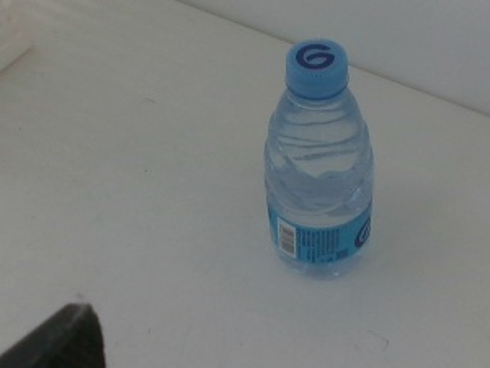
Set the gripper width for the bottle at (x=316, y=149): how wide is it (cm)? 6.1 centimeters
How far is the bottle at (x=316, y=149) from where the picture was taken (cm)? 39.4 centimeters
